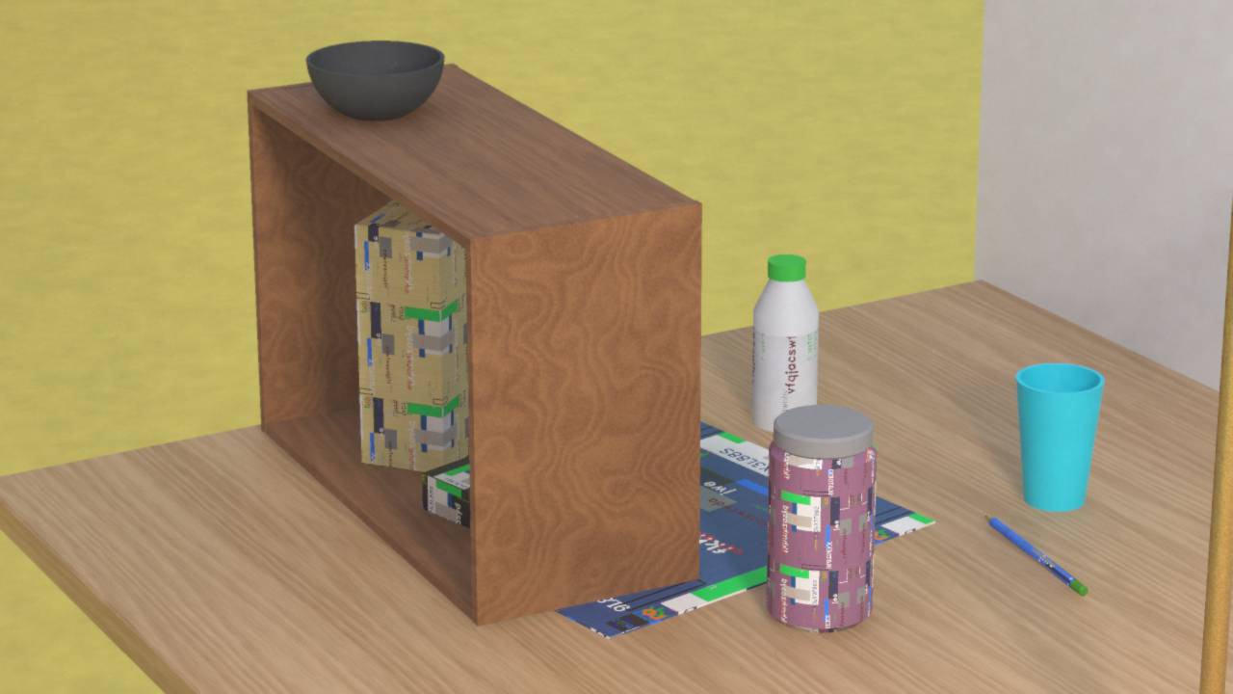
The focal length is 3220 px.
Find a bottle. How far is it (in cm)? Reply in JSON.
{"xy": [784, 342], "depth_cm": 251.9}
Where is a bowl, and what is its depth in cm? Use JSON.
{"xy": [376, 77], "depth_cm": 233.2}
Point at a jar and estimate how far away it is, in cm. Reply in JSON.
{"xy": [821, 519], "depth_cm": 216.1}
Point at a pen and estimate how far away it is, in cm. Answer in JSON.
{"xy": [1037, 556], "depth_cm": 230.2}
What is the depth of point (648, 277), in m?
2.18
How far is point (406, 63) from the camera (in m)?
2.42
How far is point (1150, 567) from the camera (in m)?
2.30
